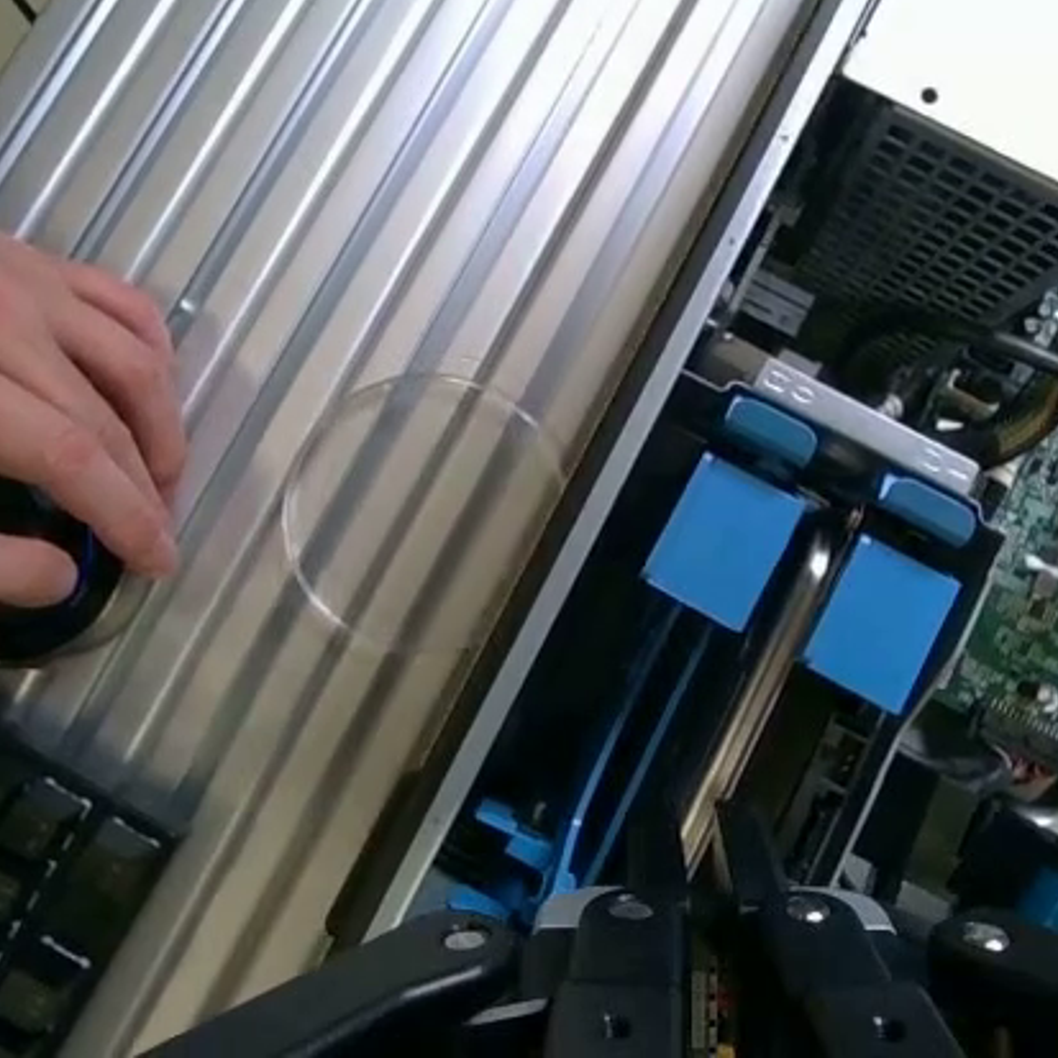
The picture puts the disk at a depth of 0.18 m.
The picture puts the black knob at a depth of 0.30 m.
Measured across, the disk comes to 0.02 m.
